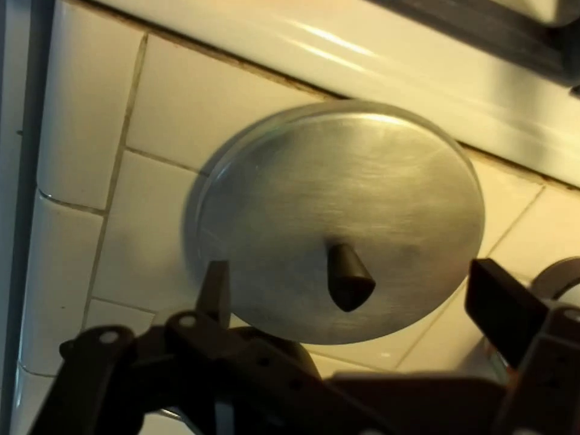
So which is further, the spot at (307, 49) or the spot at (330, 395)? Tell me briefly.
Looks like the spot at (307, 49).
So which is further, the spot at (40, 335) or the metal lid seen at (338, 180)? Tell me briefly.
Looks like the spot at (40, 335).
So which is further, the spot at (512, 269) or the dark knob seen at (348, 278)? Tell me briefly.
Looks like the spot at (512, 269).
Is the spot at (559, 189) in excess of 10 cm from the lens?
yep
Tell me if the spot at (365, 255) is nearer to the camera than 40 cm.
yep
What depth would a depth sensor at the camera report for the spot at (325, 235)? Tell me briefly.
22.5 cm or so.
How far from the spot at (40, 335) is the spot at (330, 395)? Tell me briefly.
It's about 28.0 cm.
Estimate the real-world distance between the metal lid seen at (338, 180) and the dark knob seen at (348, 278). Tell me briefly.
Just about 4.6 cm.
